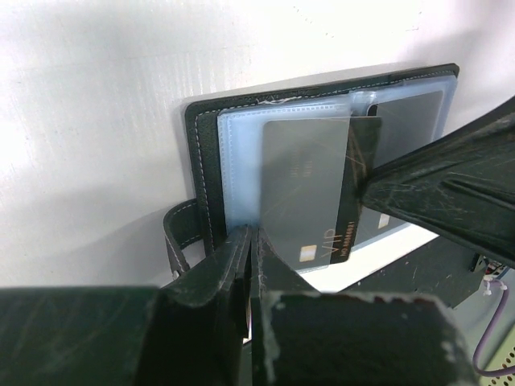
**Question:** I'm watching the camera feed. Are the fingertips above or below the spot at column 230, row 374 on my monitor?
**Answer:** Above.

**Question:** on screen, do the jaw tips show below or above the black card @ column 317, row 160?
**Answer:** Below.

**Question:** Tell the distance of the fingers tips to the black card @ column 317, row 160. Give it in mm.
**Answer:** About 45 mm.

